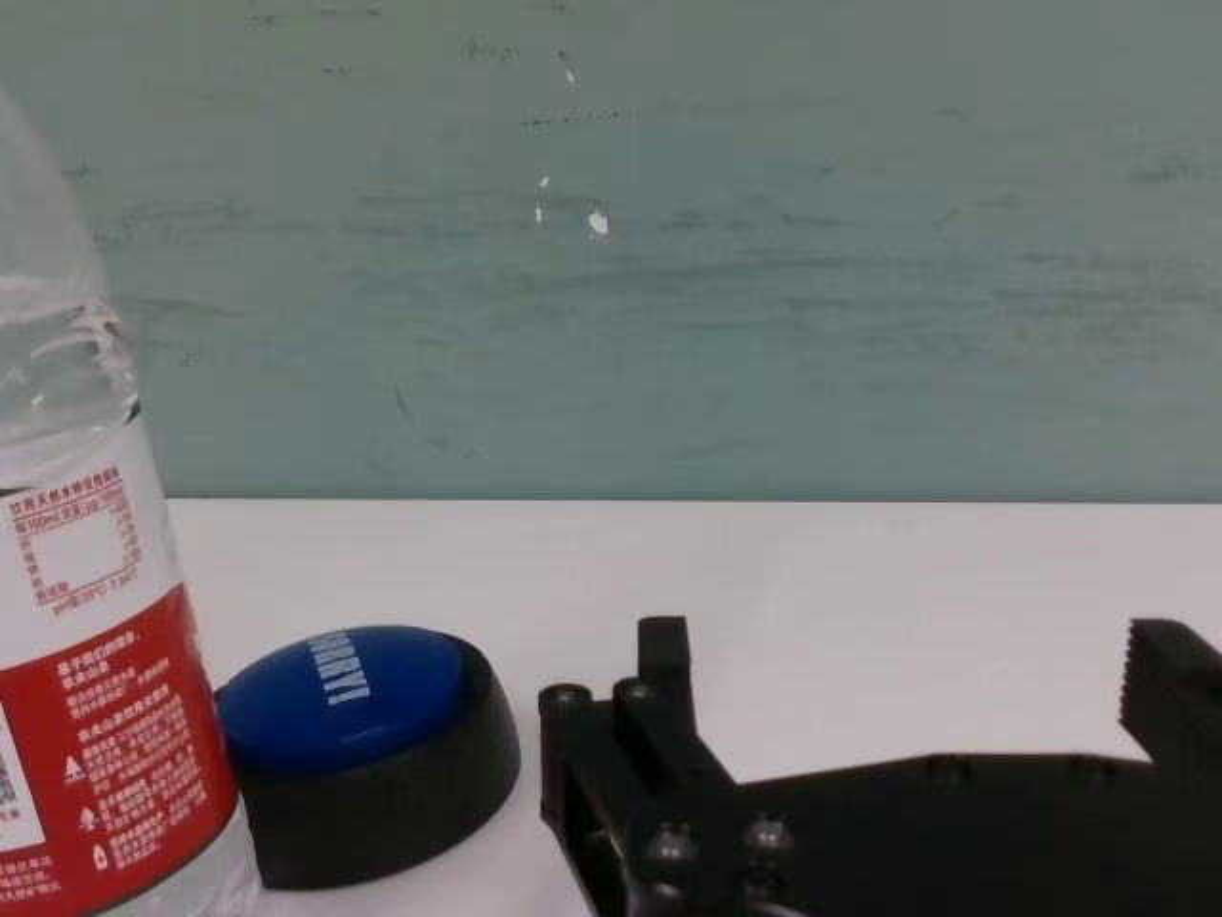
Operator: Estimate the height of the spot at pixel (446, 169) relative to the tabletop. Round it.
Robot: ~0.15 m
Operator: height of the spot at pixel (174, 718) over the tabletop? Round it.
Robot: ~0.07 m
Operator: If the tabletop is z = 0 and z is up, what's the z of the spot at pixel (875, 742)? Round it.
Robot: ~0.00 m
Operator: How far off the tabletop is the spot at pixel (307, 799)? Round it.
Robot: ~0.03 m
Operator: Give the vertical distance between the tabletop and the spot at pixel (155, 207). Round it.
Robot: ~0.14 m
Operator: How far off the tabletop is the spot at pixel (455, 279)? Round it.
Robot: ~0.10 m
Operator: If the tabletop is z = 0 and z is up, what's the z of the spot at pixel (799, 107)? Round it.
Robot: ~0.16 m
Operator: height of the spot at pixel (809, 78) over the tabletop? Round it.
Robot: ~0.17 m
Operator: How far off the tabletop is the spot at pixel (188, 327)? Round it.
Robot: ~0.08 m
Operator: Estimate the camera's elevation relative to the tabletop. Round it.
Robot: ~0.18 m
